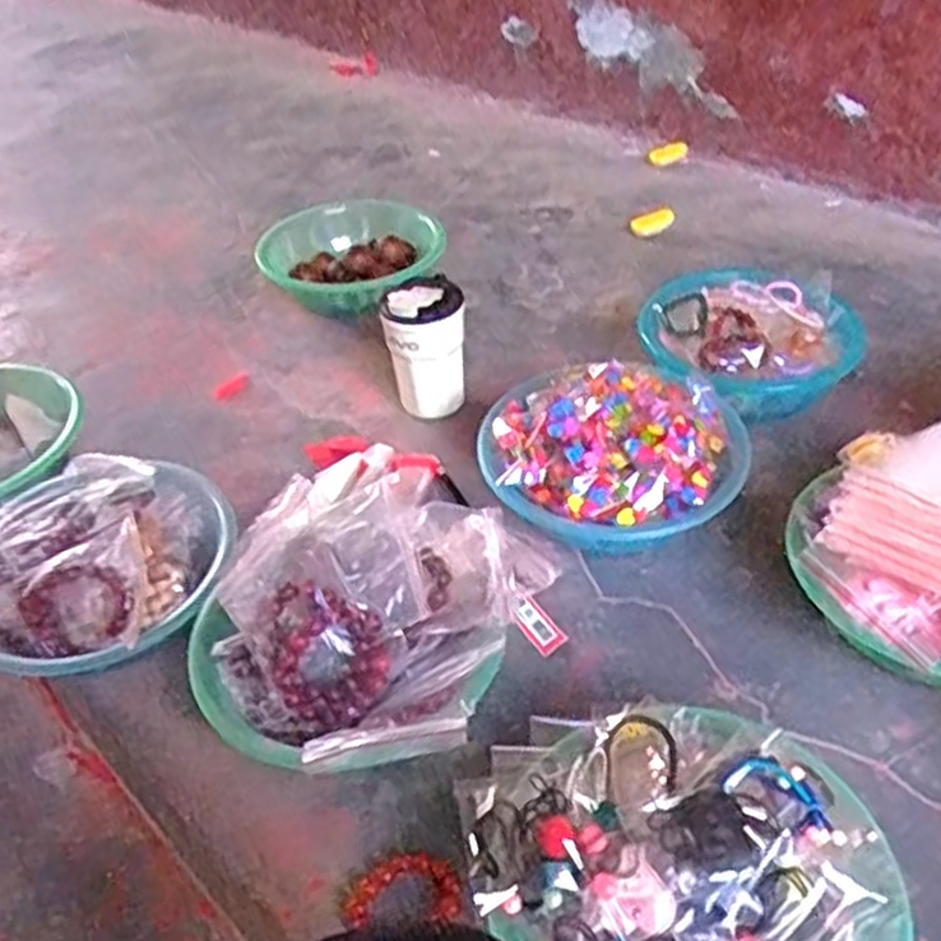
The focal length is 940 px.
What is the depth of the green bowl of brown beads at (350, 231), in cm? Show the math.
Endpoints: (256, 266), (446, 237)
Physical size ≈ 25.1 cm
Size in the image = √((446 − 256)² + (266 − 237)²) = 192 px
Depth = focal length × physical size ÷ size in the image = 940 × 25.1 ÷ 192 = 122.9 cm
